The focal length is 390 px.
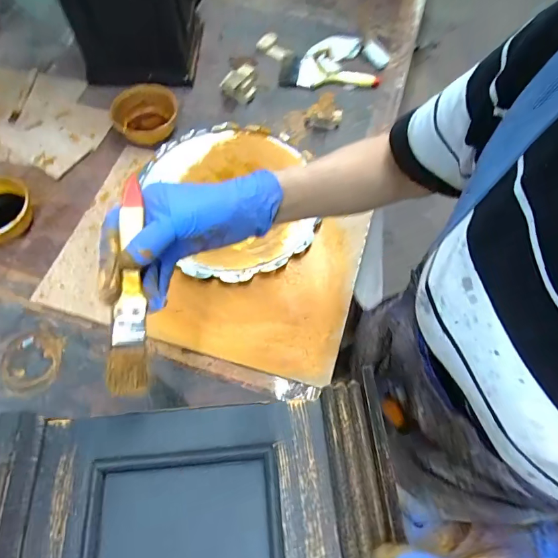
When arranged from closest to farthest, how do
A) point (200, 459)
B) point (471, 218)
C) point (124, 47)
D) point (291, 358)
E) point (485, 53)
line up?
point (471, 218) → point (200, 459) → point (291, 358) → point (124, 47) → point (485, 53)

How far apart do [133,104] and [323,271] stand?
1.492 feet

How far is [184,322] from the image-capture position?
0.556 meters

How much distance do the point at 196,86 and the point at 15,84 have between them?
0.355 meters

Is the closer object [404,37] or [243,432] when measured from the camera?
[243,432]

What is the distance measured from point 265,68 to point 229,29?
0.409 feet

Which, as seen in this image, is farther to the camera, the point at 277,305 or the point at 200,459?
the point at 277,305

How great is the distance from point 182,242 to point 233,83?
532 millimetres

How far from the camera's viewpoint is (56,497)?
0.956ft

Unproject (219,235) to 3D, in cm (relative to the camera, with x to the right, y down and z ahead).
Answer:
(-4.8, -3.5, 31.5)

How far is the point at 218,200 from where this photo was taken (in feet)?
0.999

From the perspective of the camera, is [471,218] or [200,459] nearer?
[471,218]

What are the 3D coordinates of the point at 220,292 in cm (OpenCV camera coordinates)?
(-8.5, 1.9, 57.3)

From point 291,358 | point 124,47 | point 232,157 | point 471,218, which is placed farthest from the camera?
point 124,47

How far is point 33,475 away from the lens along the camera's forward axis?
296 millimetres

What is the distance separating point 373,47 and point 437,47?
1.249m

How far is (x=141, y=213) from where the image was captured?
0.935 ft

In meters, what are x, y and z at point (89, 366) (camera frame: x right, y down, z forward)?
(-0.260, 0.120, 0.539)

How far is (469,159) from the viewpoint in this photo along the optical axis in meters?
0.287

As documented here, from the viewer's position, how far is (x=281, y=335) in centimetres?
55.4

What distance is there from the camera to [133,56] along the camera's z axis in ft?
2.747

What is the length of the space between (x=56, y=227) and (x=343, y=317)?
468 millimetres

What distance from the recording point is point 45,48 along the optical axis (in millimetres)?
782
